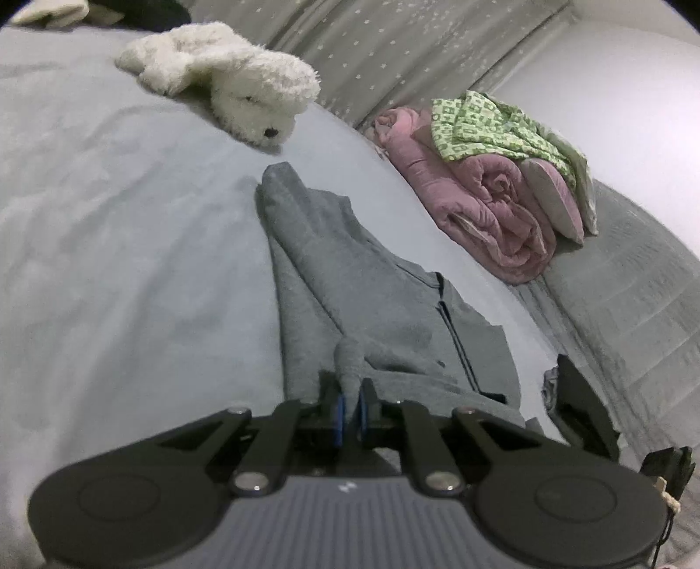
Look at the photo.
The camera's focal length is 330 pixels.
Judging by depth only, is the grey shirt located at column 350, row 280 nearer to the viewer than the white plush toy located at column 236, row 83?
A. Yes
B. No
A
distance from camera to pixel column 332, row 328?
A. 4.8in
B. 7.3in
B
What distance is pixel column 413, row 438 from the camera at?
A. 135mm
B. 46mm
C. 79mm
C
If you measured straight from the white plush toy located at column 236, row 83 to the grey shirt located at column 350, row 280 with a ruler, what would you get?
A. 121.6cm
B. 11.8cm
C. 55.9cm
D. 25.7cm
D
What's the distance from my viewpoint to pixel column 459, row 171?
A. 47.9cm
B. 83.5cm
B
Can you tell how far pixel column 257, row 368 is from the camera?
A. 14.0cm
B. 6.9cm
A
